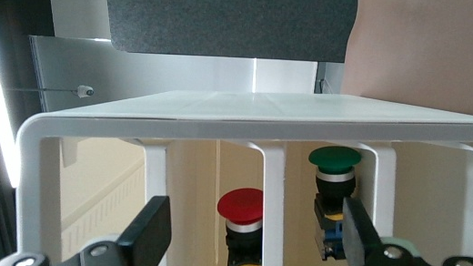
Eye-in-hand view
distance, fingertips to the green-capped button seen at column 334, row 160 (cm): 10.2
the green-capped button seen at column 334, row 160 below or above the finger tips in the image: above
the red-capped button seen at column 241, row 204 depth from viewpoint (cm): 25.0
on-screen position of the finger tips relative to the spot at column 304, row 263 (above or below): above
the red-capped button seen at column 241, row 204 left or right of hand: left
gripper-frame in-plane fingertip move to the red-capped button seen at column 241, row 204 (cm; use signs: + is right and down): -1.5, 2.8
